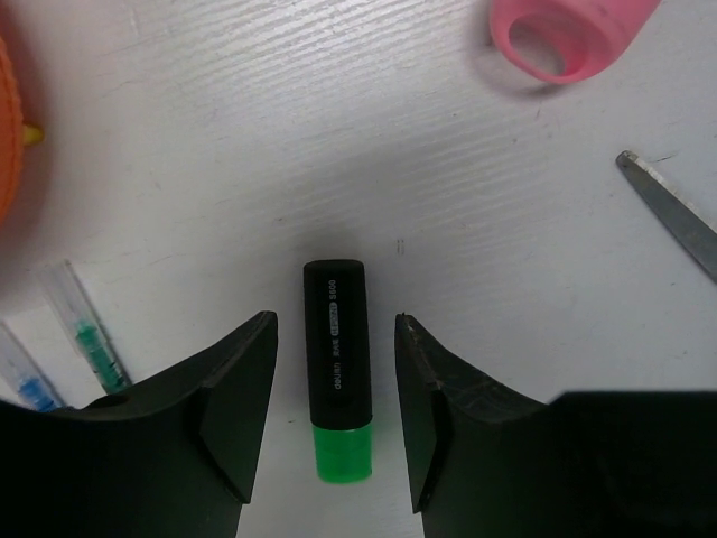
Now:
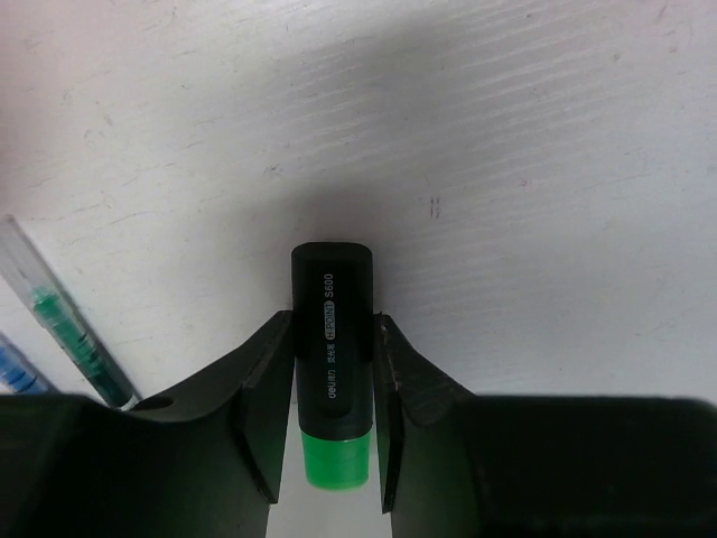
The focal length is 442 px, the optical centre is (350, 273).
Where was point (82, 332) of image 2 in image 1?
[112, 360]
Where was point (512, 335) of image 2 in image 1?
[468, 349]
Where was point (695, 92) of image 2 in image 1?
[569, 162]
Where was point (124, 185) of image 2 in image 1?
[164, 234]
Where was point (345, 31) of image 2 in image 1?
[333, 124]
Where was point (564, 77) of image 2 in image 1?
[483, 153]
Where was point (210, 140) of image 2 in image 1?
[233, 199]
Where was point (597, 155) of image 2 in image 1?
[513, 205]
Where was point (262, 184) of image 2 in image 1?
[271, 231]
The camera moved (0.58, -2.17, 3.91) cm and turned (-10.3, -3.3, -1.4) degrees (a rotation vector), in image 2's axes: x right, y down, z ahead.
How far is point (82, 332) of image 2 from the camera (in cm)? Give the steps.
Same point in image 1: (112, 360)
Lens distortion: small
Without the rotation = (112, 360) rotated by (10.3, 3.3, 1.4) degrees = (147, 273)
Shift in x = 147 - 82 = 65 px
Pixels from centre = 147 - 350 = -203 px
Depth = (focal length · move right - pixels from centre · move ahead) / shift = (442 · 0.58 - (-203) · 3.91) / 65 = (256.36 - (-793.73)) / 65 = 1050.09 / 65 = 16.2 cm
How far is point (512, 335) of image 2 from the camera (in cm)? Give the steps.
Same point in image 1: (468, 349)
Lens distortion: small
Without the rotation = (468, 349) rotated by (10.3, 3.3, 1.4) degrees = (493, 273)
Shift in y = 273 - 335 = -62 px
Pixels from centre = 273 - 273 = 0 px
Depth = (focal length · move down - pixels from centre · move ahead) / shift = (442 · (-2.17) - 0 · 3.91) / (-62) = (-959.14 - 0) / (-62) = -959.14 / (-62) = 15.5 cm
